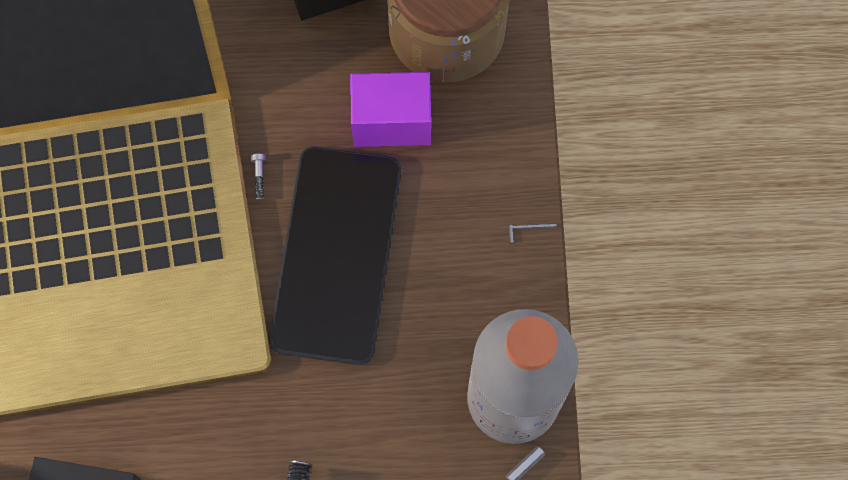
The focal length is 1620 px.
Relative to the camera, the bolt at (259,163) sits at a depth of 1.174 meters.
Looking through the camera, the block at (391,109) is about 1.138 meters away.
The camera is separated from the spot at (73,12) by 1.080 meters.
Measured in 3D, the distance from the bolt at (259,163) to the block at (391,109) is 0.109 meters.
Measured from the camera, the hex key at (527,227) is 1.167 meters away.
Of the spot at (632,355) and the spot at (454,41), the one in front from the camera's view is the spot at (454,41).
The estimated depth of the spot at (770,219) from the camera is 2.127 meters.
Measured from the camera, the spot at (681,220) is 2.127 meters away.
